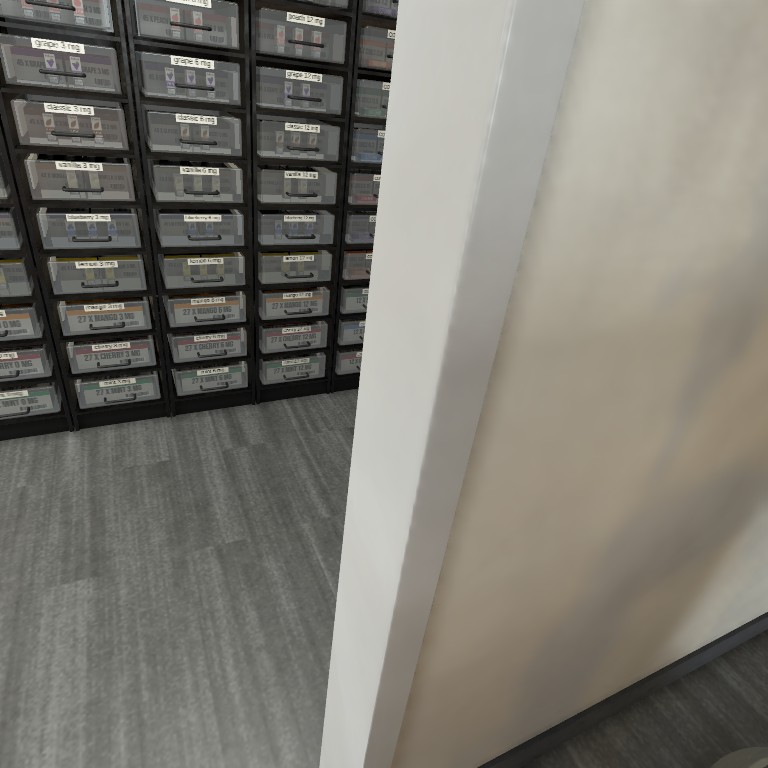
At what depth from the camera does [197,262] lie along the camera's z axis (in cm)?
181.2

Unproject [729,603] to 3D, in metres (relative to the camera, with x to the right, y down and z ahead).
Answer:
(0.830, 0.527, 1.239)

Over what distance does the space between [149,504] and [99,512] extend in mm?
144

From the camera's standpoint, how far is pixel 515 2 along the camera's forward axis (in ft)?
0.96

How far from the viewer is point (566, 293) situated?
453 millimetres

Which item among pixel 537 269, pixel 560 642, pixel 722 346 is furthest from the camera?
pixel 560 642

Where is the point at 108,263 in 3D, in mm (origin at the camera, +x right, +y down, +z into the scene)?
(-905, -396, 1693)

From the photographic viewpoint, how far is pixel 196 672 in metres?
1.24

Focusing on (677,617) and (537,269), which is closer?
(537,269)

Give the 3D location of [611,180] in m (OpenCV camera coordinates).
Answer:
(0.181, -0.161, 0.409)

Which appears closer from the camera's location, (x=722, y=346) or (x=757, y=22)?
(x=757, y=22)

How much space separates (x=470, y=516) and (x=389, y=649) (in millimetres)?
198

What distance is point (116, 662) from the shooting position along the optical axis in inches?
48.79

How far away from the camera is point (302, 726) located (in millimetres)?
1166

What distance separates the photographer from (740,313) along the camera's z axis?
1.943ft

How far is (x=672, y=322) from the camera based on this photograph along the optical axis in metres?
0.54

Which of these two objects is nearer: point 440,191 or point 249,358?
point 440,191

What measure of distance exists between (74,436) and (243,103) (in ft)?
4.35

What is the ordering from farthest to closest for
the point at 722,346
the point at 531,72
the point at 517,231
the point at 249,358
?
the point at 249,358 > the point at 722,346 > the point at 517,231 > the point at 531,72

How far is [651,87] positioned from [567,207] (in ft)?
0.33

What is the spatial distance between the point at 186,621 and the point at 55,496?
2.218 ft

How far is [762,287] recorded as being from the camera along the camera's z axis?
1.916 feet

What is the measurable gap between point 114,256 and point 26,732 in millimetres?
1399
